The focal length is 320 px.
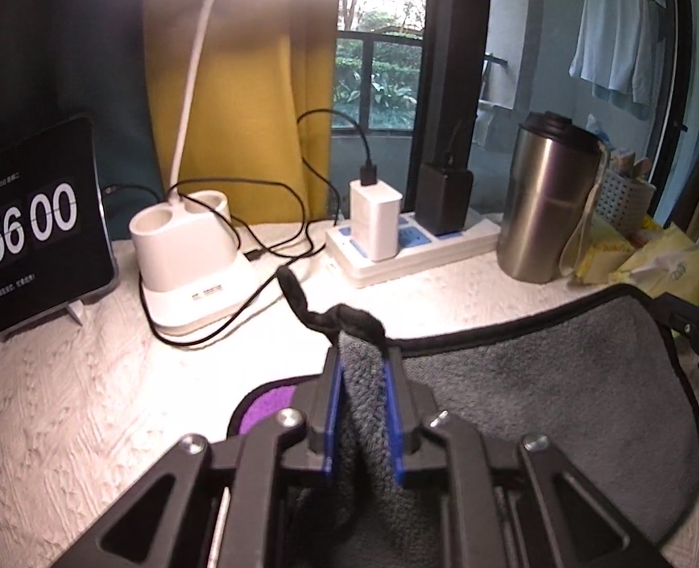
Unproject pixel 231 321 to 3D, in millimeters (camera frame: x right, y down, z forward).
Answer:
(-88, 28, 226)

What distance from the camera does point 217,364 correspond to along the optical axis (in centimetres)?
20.7

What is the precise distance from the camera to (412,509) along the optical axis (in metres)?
0.095

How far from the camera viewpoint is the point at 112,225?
28.5 cm

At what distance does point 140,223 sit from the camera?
0.744 feet

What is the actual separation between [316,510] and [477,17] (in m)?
0.529

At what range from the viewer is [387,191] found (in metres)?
0.251

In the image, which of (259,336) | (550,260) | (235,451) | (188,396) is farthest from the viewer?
(550,260)

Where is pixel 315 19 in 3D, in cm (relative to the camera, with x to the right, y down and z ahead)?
(-3.1, -22.0, 19.6)

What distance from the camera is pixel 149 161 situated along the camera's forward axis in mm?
261

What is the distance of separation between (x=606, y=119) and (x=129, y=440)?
7.999ft

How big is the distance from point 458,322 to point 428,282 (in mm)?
54

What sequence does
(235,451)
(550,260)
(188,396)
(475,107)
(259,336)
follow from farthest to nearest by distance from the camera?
(475,107), (550,260), (259,336), (188,396), (235,451)

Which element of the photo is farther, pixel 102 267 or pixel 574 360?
pixel 102 267

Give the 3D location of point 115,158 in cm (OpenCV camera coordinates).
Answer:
(-24.2, -12.7, 24.2)

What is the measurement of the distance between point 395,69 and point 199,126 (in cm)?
191.1

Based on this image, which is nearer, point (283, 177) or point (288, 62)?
point (288, 62)

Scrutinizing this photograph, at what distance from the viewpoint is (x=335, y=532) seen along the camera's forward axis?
0.091 metres

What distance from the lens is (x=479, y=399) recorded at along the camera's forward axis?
0.436 feet

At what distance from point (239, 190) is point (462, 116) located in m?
0.329

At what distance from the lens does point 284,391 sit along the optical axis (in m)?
0.193

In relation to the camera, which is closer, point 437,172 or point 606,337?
point 606,337

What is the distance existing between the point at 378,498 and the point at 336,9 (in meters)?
0.335
